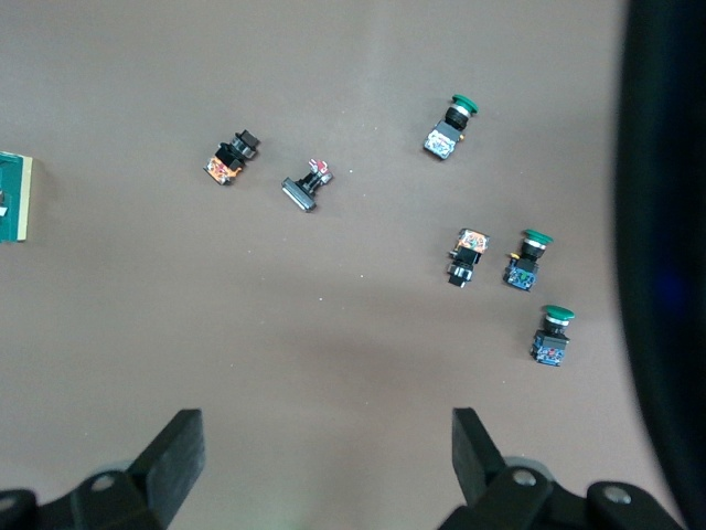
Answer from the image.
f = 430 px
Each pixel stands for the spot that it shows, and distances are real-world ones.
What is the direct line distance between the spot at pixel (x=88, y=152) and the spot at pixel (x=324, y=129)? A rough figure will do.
34 centimetres
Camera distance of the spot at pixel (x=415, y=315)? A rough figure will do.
61 centimetres
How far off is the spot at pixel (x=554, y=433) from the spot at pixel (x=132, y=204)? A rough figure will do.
70 centimetres
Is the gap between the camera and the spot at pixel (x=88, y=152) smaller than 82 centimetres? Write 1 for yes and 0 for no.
1
